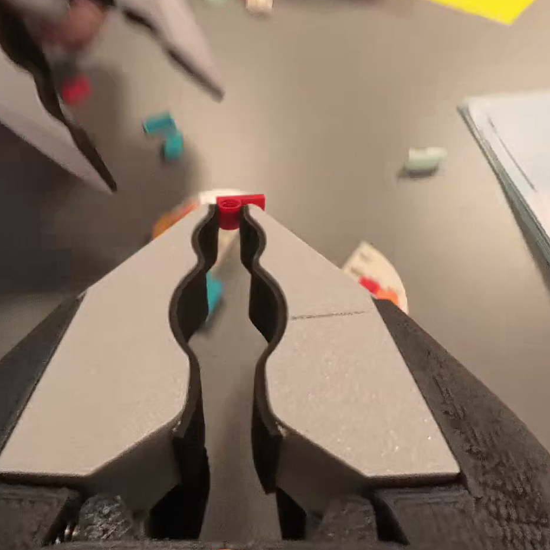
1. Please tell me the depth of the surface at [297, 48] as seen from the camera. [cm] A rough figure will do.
28
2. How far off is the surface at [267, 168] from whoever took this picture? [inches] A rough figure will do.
9
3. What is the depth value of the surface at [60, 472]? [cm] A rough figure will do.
6
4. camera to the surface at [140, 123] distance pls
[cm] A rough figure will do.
24
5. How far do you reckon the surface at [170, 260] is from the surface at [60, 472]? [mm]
52
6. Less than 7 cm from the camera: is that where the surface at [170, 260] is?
no
